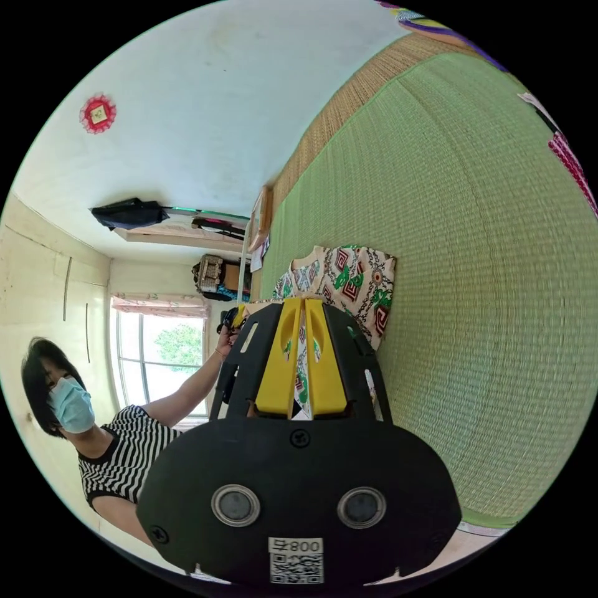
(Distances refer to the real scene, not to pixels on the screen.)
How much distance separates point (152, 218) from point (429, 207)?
207.3 cm

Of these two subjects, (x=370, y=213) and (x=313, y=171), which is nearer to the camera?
(x=370, y=213)

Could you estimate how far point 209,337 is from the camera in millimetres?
3473

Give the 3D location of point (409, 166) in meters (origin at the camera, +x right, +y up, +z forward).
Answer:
(0.228, 0.279, 0.237)

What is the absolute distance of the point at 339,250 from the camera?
45.2 centimetres

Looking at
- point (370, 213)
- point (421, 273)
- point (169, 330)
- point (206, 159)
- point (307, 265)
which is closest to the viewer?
point (421, 273)

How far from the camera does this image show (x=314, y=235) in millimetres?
592

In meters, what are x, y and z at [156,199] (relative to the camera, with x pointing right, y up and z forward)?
(-1.373, 1.036, 1.174)

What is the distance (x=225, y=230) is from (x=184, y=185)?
26.60 inches

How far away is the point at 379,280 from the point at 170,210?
205.5 cm

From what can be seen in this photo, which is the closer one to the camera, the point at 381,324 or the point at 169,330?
the point at 381,324

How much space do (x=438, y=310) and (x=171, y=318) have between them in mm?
4133

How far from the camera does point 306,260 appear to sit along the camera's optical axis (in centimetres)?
63.4

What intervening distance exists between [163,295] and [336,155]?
384.4 cm

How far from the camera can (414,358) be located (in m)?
0.240

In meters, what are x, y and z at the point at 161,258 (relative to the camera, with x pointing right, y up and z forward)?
(-2.706, 0.916, 2.772)

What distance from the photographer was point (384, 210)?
31.3cm

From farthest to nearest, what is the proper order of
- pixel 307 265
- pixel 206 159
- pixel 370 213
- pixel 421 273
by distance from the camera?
pixel 206 159 → pixel 307 265 → pixel 370 213 → pixel 421 273

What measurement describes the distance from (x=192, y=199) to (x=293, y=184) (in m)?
1.154

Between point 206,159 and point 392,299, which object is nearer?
point 392,299

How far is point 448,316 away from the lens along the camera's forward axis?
7.65 inches

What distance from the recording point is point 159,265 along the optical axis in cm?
292.7

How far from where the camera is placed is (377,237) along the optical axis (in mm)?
336
